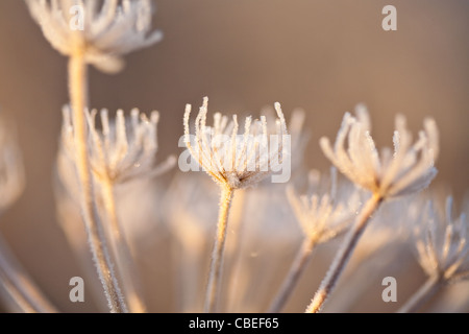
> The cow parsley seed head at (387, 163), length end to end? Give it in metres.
0.018 m
